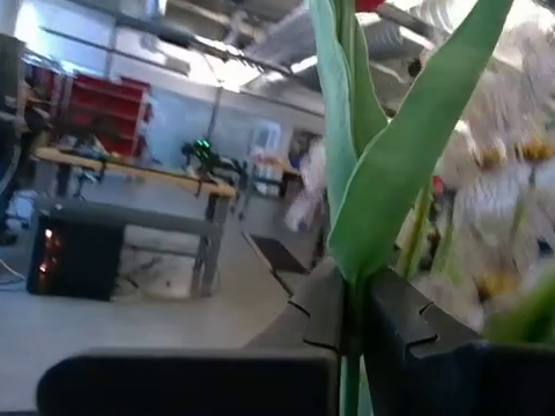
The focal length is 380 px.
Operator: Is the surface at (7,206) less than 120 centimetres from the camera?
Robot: no
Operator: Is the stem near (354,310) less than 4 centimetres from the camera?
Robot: no
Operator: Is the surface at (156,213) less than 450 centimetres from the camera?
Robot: yes
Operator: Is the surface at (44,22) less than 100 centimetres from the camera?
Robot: no
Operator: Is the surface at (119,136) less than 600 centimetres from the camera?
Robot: yes
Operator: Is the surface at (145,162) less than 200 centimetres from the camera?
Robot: no
